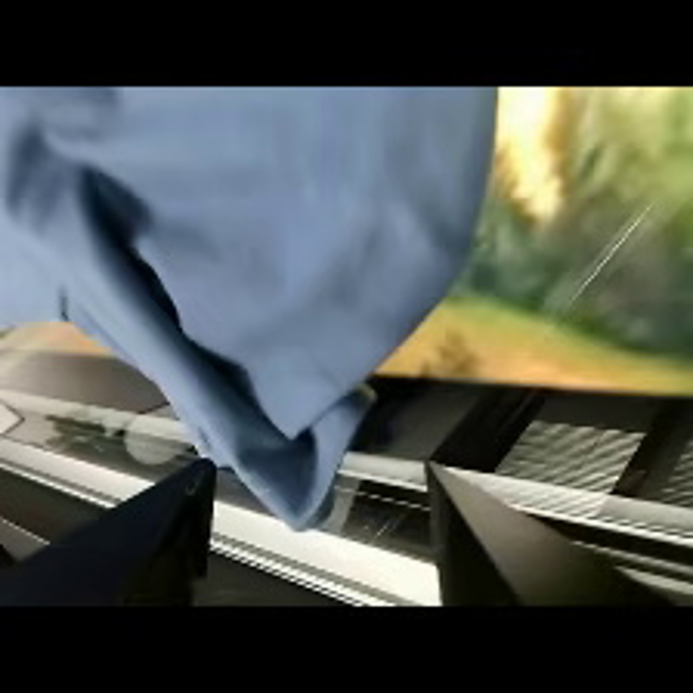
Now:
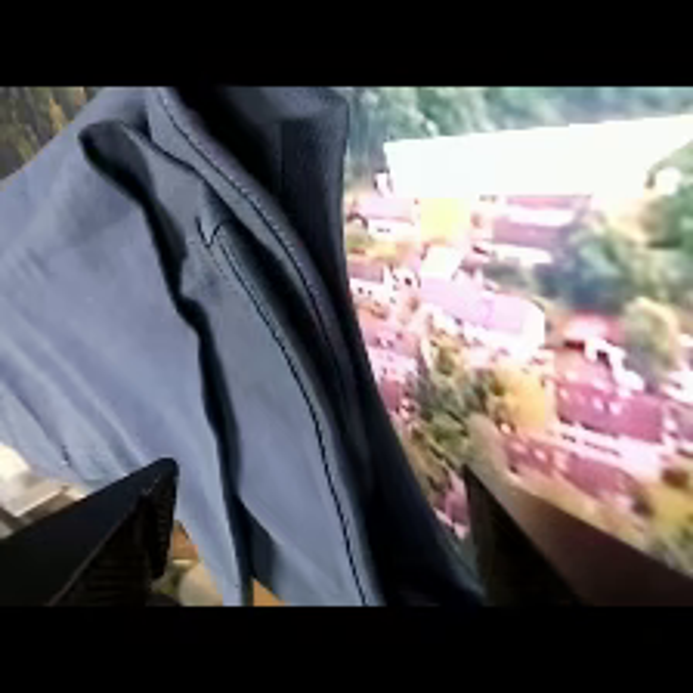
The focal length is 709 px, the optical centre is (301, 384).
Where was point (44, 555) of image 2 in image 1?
on the gripper
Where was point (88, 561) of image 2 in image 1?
on the gripper
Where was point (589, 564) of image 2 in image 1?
on the gripper
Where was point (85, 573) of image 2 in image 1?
on the gripper
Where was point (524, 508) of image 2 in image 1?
on the gripper
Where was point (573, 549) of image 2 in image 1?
on the gripper
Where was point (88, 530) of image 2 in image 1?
on the gripper
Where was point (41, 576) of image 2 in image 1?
on the gripper
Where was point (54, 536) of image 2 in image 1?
on the gripper
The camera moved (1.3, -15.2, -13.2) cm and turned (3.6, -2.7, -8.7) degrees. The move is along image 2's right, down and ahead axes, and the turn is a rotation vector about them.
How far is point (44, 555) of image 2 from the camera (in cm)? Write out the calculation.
Same point in image 1: it moves with the camera, so can't triangulate
Depth: about 11.3 cm
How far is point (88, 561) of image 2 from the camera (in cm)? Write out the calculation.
Same point in image 1: it moves with the camera, so can't triangulate
Depth: about 11.8 cm
